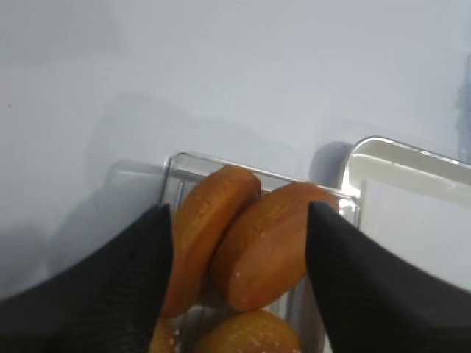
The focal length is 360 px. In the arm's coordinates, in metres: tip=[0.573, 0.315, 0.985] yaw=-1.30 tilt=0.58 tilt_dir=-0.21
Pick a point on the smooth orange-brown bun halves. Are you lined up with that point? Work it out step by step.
Smooth orange-brown bun halves: at (242, 246)
Where the gripper would land: (202, 231)
Gap right in the image ≈ 0.025 m
Gap up in the image ≈ -0.010 m
Image right, in the arm's axes = (cos(yaw), sin(yaw)) = (cos(-1.30), sin(-1.30)) = (0.267, -0.964)
Image up, in the arm's axes = (-sin(yaw), cos(yaw)) = (0.964, 0.267)
Move = gap right · image right + gap up · image up = 0.025 · (0.267, -0.964) + (-0.010) · (0.964, 0.267) = (-0.003, -0.027) m
Goal = tip + move = (0.573, 0.315) + (-0.003, -0.027) = (0.570, 0.288) m
Distance to move = √((-0.003)² + (-0.027)²) = 0.027 m
Lined up (within 0.02 m)? 0.027 ≥ 0.02, so no
